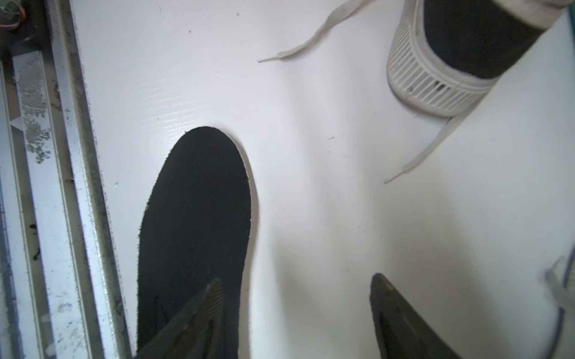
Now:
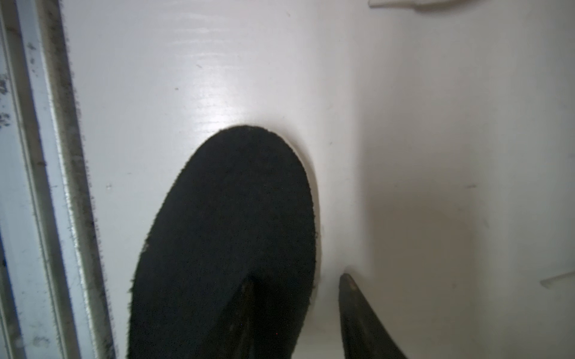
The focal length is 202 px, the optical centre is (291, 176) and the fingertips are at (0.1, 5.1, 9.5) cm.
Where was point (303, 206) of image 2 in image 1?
[242, 178]
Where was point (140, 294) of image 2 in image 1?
[145, 239]
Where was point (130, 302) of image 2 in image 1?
[138, 244]
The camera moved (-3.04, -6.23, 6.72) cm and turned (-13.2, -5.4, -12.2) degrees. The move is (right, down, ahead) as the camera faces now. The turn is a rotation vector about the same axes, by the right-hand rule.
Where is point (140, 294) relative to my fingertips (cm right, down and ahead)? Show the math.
In image 1: (145, 239)
Lens distortion: small
Corrected for the turn = (145, 239) rotated by (13.2, 5.4, 12.2) degrees = (171, 161)
Parallax in y = 161 - 294 = -133 px
Pixels from centre = 161 - 176 = -15 px
Depth = (focal length × move down - pixels from centre × move ahead) / parallax = (202 × (-6.23) - (-15) × 6.72) / (-133) = (-1258.46 - (-100.8)) / (-133) = -1157.66 / (-133) = 8.7 cm
Right of the camera ≈ -6.6 cm
Down from the camera ≈ 4.8 cm
From the fingertips = (right, down, depth) - fingertips = (-6.6, 4.8, 8.7) - (0.1, 5.1, 9.5) = (-6.7, -0.3, -0.8) cm
Between the fingers? no
